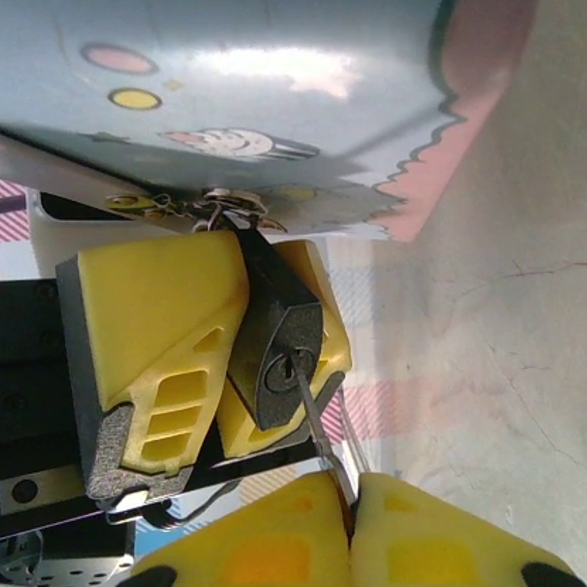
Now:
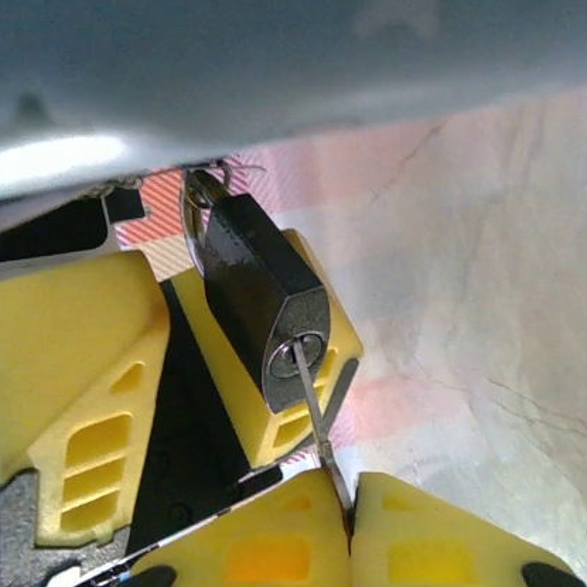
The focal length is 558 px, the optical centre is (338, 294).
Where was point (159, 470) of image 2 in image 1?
hidden
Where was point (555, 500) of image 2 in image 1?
out of view
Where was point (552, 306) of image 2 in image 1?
out of view
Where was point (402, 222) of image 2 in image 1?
[553, 310]
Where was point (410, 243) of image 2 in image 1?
[560, 331]
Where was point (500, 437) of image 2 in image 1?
out of view
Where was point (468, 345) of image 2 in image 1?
out of view
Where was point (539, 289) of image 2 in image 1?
out of view
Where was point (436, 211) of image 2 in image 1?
out of view
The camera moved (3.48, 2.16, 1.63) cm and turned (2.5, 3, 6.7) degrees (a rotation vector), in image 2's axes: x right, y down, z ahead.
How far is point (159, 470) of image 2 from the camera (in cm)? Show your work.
Same point in image 1: hidden, so can't triangulate
Depth by eye ≈ 15.0 cm
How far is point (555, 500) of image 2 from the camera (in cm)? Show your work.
Same point in image 1: out of view, so can't triangulate
Depth by eye ≈ 9.2 cm
